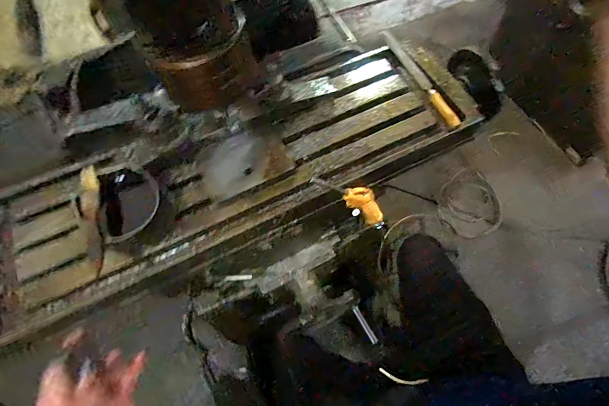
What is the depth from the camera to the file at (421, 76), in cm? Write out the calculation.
Opposite edges: (385, 30), (458, 128)
Actual size across the line of sight ≈ 22.4 cm
Apparent size = sqrt((458 - 385)^2 + (128 - 30)^2) = 122 px
Focal length ≈ 350 px
Distance = focal length * actual size / apparent size = 350 * 22.4 / 122 = 64.3 cm
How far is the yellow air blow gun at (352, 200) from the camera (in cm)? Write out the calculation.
Opposite edges: (315, 176), (380, 228)
Actual size across the line of sight ≈ 13.3 cm
Apparent size = sqrt((380 - 315)^2 + (228 - 176)^2) = 83 px
Distance = focal length * actual size / apparent size = 350 * 13.3 / 83 = 56.1 cm
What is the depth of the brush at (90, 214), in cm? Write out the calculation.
Opposite edges: (88, 166), (96, 275)
Actual size across the line of sight ≈ 14.0 cm
Apparent size = sqrt((96 - 88)^2 + (275 - 166)^2) = 109 px
Distance = focal length * actual size / apparent size = 350 * 14.0 / 109 = 45.0 cm
